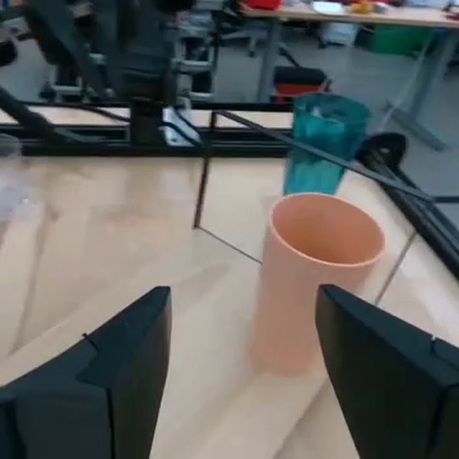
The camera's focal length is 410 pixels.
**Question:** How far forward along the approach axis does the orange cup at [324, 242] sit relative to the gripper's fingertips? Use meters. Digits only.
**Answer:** 0.188

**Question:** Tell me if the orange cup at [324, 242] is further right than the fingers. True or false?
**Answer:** true

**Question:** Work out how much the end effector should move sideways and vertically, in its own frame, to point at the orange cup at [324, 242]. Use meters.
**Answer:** right by 0.079 and down by 0.059

